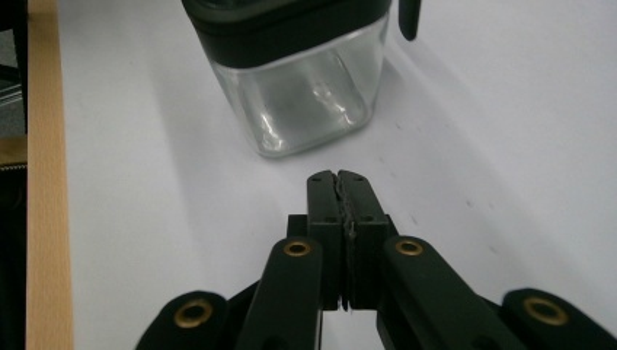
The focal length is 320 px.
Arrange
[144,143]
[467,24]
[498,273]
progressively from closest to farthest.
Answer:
[498,273]
[144,143]
[467,24]

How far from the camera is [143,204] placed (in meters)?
0.166

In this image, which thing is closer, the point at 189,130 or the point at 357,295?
the point at 357,295

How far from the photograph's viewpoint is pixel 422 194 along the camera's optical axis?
0.155 metres

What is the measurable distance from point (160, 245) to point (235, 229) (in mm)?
37

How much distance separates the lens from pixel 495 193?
0.152 metres

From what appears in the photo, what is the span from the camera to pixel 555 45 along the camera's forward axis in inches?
7.50

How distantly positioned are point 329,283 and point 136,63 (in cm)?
21.3

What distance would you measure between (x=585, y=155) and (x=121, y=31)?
30.3 centimetres

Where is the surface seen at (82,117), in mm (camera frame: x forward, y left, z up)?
(197, 142, 36)

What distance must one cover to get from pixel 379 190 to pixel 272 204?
5.4 cm

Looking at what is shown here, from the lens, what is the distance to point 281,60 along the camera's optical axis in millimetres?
110

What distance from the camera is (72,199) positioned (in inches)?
6.72

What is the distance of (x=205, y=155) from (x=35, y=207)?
0.097 metres

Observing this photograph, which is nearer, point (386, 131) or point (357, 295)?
point (357, 295)

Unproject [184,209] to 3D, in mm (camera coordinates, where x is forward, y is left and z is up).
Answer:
(163, 64, -18)

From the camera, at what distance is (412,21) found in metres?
0.168

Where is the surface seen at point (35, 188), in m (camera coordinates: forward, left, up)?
(0.178, 0.155, -0.008)

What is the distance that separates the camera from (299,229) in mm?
85

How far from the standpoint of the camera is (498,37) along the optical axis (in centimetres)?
19.7

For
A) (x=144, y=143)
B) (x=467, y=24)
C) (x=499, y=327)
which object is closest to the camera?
(x=499, y=327)

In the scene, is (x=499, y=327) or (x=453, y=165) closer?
(x=499, y=327)

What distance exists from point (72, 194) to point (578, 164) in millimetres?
264
